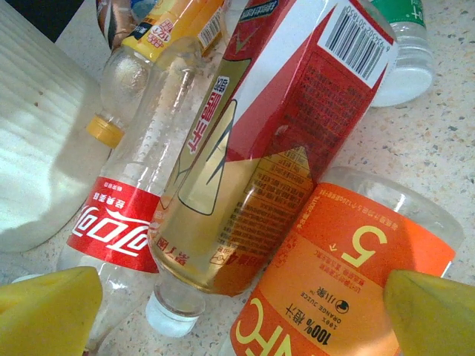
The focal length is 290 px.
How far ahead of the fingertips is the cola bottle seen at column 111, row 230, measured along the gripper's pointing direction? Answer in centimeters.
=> About 6.4 cm, forward only.
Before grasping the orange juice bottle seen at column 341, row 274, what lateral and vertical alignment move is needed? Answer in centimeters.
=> Move 3.3 cm to the right and 0.1 cm up.
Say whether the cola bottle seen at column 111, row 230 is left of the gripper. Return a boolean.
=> true
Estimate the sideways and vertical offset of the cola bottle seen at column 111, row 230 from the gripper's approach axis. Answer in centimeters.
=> In the gripper frame, pointing the fingers straight at the cola bottle seen at column 111, row 230 calls for a shift of 7.5 cm to the left and 2.9 cm down.
